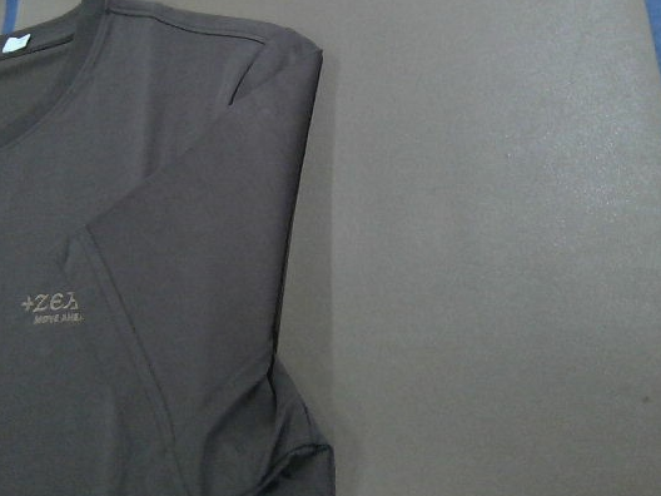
<question>Find the depth of the surface at x=308, y=79. (in meters) Roughly is fine. Tell me briefly.</question>
<answer>About 0.31m from the camera.</answer>
<question>Looking at this photo, what's the depth of the surface at x=119, y=293 in meters? Roughly is fine. Tell me briefly.</question>
<answer>It's about 0.30m away.</answer>
<question>hey which is further back, the surface at x=16, y=83 or the surface at x=343, y=202
Tell me briefly.</question>
<answer>Looks like the surface at x=16, y=83.</answer>
<question>Which has more distance from the camera: the surface at x=40, y=378 or the surface at x=302, y=387? Tell me briefly.</question>
<answer>I think the surface at x=40, y=378.</answer>
<question>Can you tell if the surface at x=601, y=234 is more than 0.57m away from the camera? Yes or no?</question>
<answer>no</answer>
